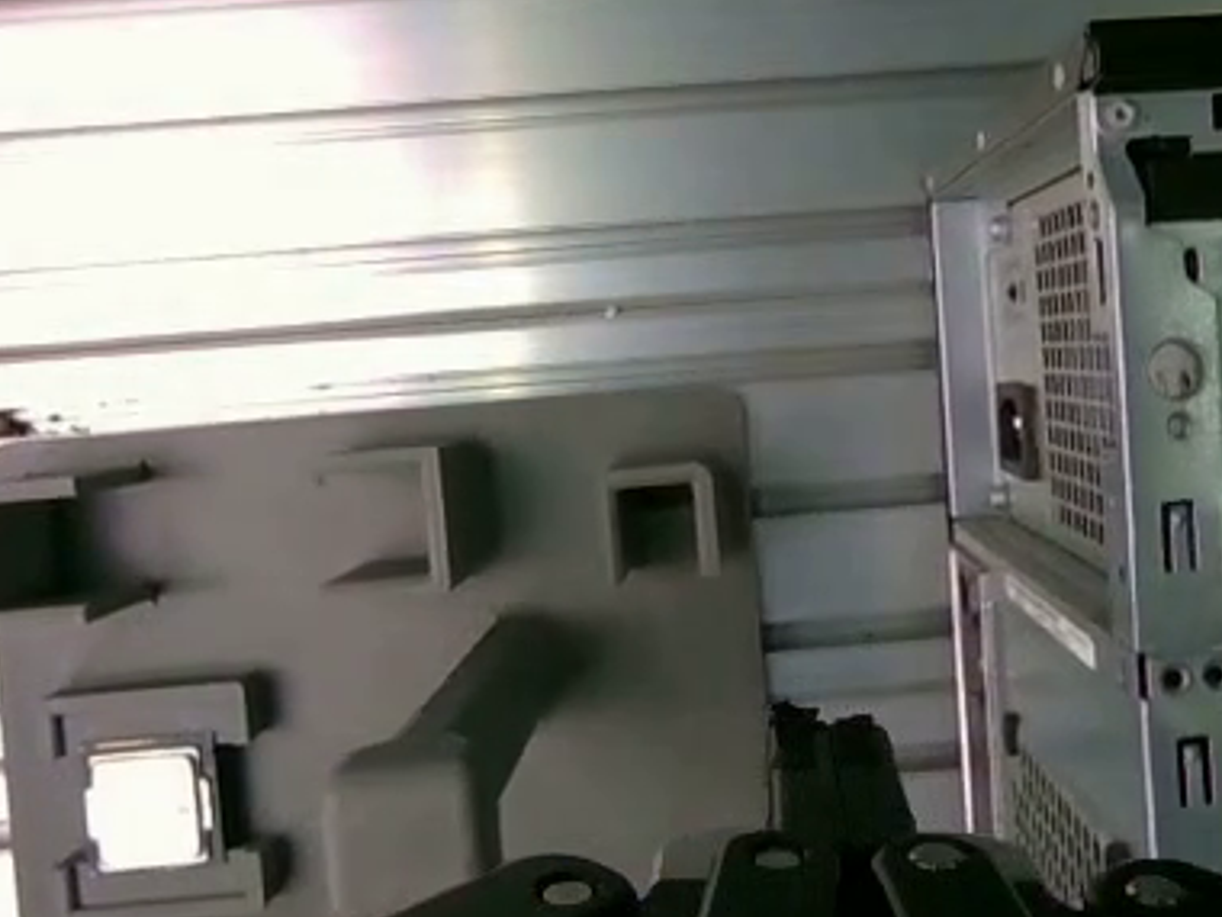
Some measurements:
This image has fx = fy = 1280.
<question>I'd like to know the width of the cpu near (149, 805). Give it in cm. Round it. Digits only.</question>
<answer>3</answer>
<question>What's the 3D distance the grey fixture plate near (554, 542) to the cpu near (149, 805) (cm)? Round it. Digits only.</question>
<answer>13</answer>
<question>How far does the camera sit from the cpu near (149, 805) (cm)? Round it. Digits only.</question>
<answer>35</answer>
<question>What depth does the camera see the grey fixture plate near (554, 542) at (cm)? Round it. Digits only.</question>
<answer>37</answer>
